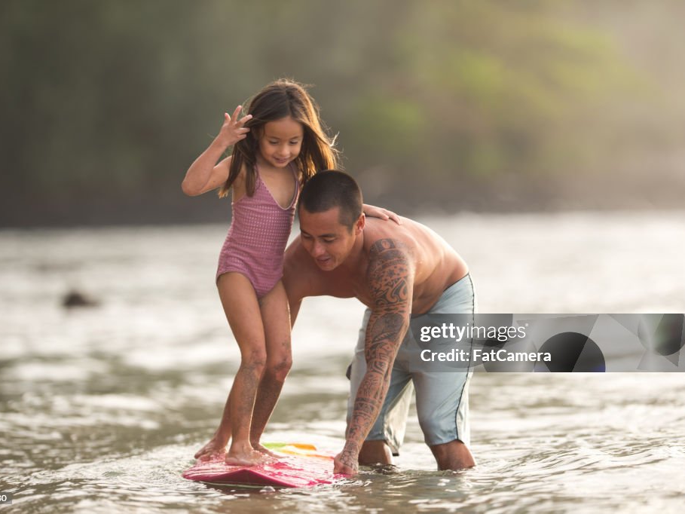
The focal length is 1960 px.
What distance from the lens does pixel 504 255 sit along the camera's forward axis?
175 feet

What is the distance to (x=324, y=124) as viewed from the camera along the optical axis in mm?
10382

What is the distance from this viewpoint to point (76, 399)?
16.5m

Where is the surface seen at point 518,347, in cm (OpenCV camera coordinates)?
(110, 57, 1232)

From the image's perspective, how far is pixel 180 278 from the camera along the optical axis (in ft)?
139

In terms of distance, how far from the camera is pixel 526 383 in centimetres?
1779

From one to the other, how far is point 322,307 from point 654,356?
17549 mm

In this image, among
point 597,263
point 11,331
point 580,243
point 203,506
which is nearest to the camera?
point 203,506

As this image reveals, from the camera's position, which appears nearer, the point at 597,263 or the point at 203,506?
the point at 203,506

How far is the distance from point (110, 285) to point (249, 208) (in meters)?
29.4

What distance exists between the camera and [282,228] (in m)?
10.1

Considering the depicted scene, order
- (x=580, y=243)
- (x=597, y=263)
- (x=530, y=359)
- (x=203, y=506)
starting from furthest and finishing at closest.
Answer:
(x=580, y=243) > (x=597, y=263) > (x=530, y=359) > (x=203, y=506)

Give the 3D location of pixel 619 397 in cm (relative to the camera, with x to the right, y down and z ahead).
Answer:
(225, 114, 1596)

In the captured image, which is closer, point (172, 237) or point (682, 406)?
point (682, 406)

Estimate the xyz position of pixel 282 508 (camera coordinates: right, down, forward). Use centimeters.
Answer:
(-28, 116, 907)

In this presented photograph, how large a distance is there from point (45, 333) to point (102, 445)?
40.8ft

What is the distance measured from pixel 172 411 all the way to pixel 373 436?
4.86 metres

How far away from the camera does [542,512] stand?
859 cm

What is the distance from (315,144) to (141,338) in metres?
14.6

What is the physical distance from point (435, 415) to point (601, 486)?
1468 millimetres

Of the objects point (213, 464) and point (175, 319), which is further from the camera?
point (175, 319)

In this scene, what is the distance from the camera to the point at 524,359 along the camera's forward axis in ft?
44.2

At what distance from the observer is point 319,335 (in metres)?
24.9
